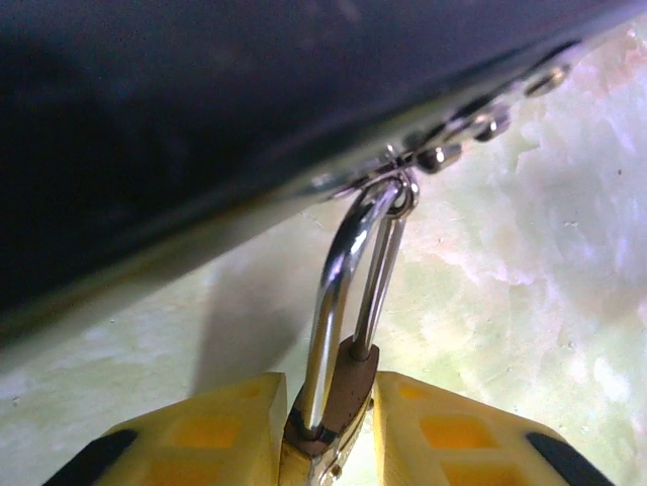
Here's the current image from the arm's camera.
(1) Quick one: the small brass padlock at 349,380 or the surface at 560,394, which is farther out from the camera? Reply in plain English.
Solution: Of the surface at 560,394 and the small brass padlock at 349,380, the more distant from the viewpoint is the surface at 560,394.
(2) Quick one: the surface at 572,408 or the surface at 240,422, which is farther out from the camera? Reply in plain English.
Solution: Of the surface at 240,422 and the surface at 572,408, the more distant from the viewpoint is the surface at 572,408.
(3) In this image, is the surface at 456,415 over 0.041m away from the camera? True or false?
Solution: True
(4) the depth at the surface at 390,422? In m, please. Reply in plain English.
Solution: The scene depth at the surface at 390,422 is 0.072m.
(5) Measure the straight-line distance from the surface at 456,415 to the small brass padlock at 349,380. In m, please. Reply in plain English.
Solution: The surface at 456,415 and the small brass padlock at 349,380 are 0.030m apart.
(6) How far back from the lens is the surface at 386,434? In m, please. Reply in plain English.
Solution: The depth of the surface at 386,434 is 0.075m.
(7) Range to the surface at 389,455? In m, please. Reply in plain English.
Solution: The distance between the lens and the surface at 389,455 is 0.073m.
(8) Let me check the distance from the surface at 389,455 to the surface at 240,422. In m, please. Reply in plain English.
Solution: Measured in 3D, the distance from the surface at 389,455 to the surface at 240,422 is 0.029m.
